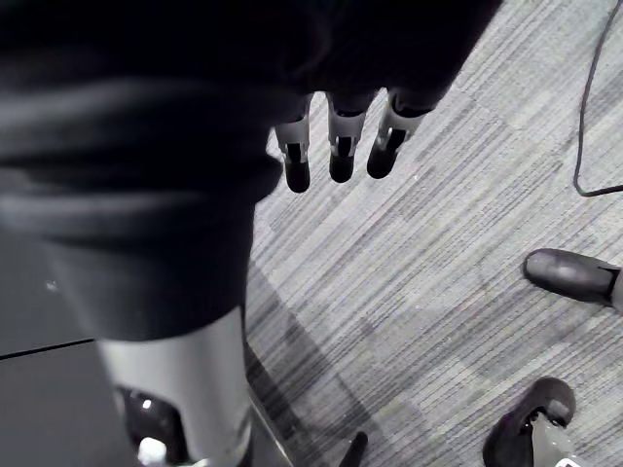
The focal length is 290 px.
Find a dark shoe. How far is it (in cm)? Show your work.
Pixel: (569, 275)
Edge pixels: (564, 296), (575, 253)
Apparent span = √((575 - 564)² + (296 - 253)²) = 44 px
True span ≈ 7.4 cm
Depth = focal length × true span / apparent span = 290 × 7.4 / 44 = 48.8 cm
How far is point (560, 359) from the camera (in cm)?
50.8
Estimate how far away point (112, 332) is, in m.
0.067
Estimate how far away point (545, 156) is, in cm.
53.8
